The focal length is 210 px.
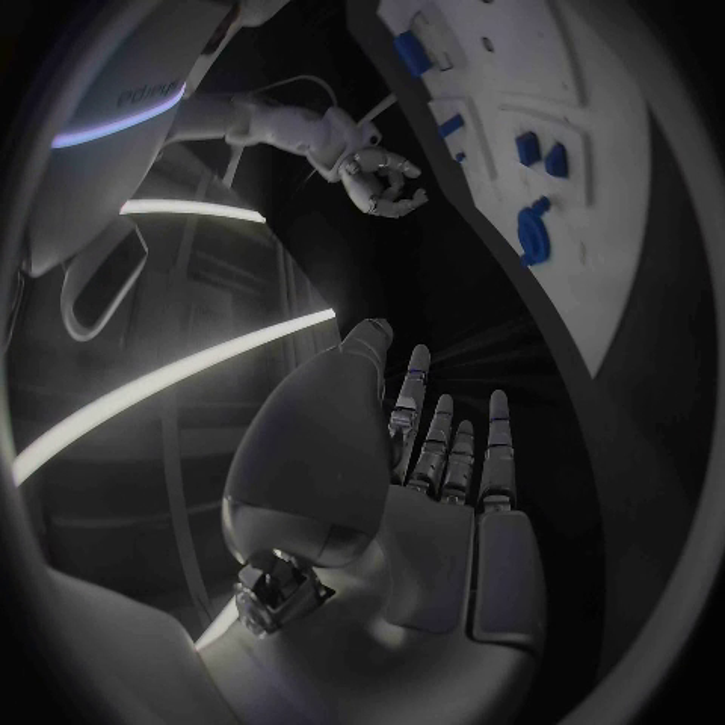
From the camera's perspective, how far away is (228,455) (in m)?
1.745

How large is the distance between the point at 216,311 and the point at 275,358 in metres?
0.937

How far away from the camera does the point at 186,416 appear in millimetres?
1478

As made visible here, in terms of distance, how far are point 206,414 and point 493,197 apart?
92.21 inches

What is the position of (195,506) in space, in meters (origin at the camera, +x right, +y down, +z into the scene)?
(-1.588, 1.079, 1.334)

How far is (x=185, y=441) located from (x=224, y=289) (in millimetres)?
1672

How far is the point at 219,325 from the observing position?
218.2 centimetres

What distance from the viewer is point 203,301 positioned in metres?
2.020

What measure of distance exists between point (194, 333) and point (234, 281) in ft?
2.934

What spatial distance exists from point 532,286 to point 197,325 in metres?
2.806

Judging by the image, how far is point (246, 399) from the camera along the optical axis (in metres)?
2.082

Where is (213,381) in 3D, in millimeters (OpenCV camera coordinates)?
(-1575, 148, 1785)

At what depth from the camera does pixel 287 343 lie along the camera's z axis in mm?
2431

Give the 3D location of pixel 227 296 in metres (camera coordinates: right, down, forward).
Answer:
(-1.855, -0.726, 2.338)

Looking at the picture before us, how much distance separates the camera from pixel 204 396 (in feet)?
5.478

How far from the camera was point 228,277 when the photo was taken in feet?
7.863

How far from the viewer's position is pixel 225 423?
1803 mm
